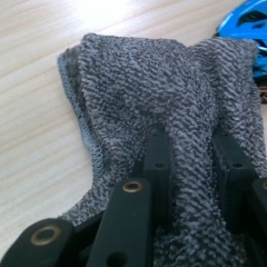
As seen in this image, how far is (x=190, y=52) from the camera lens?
0.10 meters

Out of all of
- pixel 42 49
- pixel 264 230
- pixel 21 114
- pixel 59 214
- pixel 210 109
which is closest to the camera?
pixel 264 230

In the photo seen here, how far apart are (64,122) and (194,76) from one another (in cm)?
7.8

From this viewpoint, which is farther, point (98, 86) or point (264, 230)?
point (98, 86)

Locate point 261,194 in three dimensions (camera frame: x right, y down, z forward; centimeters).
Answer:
(3.4, 1.6, 6.1)

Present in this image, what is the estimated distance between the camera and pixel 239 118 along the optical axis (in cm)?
9.0

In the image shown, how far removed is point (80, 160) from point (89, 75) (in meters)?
0.05

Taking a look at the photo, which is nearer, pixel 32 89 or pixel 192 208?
pixel 192 208

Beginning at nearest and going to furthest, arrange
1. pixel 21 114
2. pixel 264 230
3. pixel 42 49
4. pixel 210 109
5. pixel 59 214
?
pixel 264 230 < pixel 210 109 < pixel 59 214 < pixel 21 114 < pixel 42 49

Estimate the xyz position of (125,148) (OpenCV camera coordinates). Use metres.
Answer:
(-0.003, 0.005, 0.090)

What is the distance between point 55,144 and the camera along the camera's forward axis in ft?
0.44

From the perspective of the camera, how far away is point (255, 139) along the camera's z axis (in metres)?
0.10

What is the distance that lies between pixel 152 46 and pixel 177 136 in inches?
1.67

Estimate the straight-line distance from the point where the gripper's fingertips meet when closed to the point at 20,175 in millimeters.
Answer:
83

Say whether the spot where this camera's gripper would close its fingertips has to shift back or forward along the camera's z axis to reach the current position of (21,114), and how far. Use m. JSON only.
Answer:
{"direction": "forward", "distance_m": 0.033}

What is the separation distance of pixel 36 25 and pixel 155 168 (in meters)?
0.15

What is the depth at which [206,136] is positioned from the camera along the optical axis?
0.278 ft

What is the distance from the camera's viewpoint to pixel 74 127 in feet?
0.45

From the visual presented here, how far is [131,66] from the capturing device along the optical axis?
9.4 cm

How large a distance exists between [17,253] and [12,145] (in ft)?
0.30

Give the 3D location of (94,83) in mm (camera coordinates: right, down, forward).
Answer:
(-14, -19, 95)

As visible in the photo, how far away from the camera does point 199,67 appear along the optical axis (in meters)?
0.10

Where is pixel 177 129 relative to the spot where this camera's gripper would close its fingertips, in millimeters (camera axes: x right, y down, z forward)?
(-9, -9, -27)

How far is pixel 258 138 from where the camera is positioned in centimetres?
10.0

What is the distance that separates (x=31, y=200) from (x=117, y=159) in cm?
5.8

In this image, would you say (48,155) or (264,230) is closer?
(264,230)

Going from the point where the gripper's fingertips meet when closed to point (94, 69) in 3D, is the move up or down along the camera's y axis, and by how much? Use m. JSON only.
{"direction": "up", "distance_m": 0.032}
